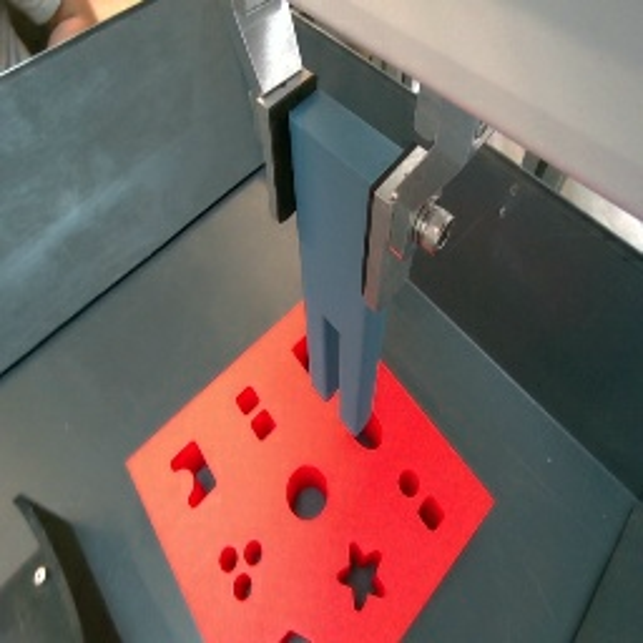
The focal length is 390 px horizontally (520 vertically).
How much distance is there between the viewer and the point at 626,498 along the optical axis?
37.2 centimetres

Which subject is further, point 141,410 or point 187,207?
point 187,207

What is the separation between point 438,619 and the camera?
0.335 meters

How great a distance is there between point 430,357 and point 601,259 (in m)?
0.183

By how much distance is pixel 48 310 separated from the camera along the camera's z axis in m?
0.459

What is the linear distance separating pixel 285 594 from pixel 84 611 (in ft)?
0.517

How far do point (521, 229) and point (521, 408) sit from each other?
155mm

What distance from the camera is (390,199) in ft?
0.349

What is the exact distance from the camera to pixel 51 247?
458 mm

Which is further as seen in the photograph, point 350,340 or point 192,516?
point 192,516

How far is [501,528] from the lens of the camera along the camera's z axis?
36.5cm

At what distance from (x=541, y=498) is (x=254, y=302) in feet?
1.123

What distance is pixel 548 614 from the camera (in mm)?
335

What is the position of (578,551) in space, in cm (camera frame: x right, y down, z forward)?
(24.2, 15.8, 35.5)

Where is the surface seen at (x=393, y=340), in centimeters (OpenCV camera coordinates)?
(9.1, 1.6, 45.3)

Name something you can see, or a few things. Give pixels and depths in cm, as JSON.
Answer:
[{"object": "bar", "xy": [350, 315], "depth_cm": 15.9}, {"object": "block", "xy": [297, 566], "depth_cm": 30.9}]

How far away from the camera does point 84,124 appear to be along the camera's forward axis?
471 millimetres

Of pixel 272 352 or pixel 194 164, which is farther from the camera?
pixel 194 164
